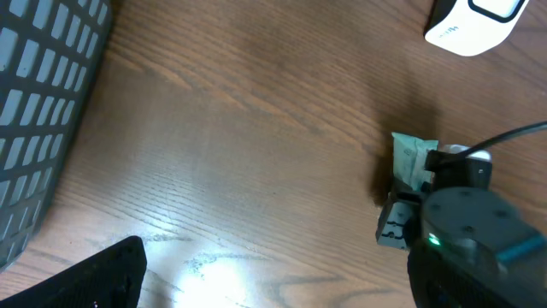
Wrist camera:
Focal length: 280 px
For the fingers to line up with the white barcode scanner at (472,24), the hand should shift 252 mm right.
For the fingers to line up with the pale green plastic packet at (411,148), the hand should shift 182 mm right.
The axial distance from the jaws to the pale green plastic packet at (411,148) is 265 mm.
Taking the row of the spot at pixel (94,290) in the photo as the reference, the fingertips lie above it.
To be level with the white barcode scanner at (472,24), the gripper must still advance 318 mm.
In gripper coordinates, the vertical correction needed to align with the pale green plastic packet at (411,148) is 83 mm down.
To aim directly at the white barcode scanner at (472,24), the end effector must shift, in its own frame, up.
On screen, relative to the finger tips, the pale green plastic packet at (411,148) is higher.
